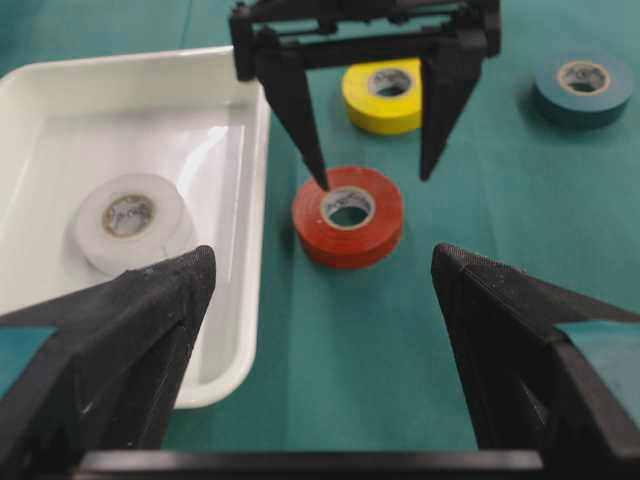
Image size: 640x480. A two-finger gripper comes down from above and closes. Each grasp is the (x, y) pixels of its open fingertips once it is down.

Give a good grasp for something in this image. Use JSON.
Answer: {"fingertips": [[76, 259], [192, 200]]}

